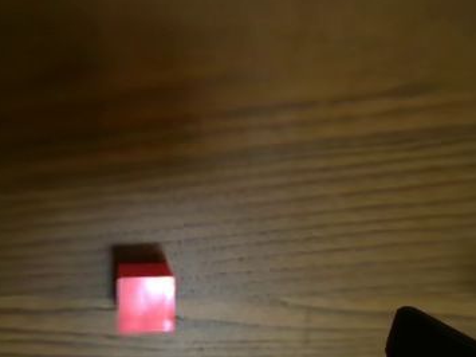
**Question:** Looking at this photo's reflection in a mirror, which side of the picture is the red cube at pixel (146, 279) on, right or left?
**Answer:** Right

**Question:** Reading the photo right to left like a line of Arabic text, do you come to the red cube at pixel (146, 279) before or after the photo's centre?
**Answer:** After

